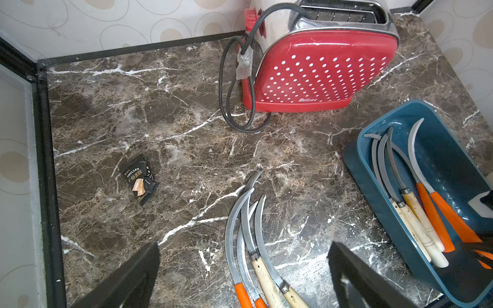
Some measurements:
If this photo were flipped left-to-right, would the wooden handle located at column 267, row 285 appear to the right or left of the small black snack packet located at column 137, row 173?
left
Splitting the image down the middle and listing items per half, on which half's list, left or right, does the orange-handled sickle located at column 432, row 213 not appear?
left
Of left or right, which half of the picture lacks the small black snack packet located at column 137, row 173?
right
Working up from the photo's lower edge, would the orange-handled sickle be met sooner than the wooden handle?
no
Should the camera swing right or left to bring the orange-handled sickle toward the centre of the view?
right
